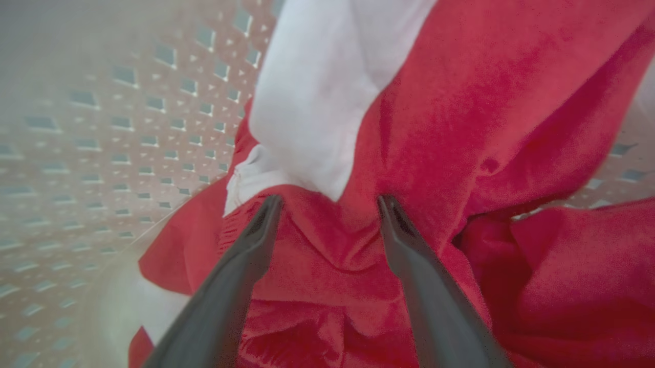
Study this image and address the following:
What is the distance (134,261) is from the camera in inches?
6.14

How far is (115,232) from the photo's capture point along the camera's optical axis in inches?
5.49

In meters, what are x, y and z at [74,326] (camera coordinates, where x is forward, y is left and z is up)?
(0.129, 0.143, -0.075)

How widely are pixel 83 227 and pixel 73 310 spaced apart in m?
0.05

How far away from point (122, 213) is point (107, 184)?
0.093 ft

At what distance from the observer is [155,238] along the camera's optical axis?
0.531 ft

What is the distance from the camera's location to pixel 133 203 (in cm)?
13.5

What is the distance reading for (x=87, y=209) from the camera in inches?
4.45

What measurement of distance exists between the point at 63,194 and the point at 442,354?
0.15m

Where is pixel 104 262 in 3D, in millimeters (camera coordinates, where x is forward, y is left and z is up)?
(145, 138, -42)

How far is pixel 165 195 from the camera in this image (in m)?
0.15

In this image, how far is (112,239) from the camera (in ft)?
0.47

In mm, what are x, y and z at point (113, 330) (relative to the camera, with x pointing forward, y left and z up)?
(144, 133, -85)

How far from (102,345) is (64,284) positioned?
45 mm

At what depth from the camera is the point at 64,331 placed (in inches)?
4.82

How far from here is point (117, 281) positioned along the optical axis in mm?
150
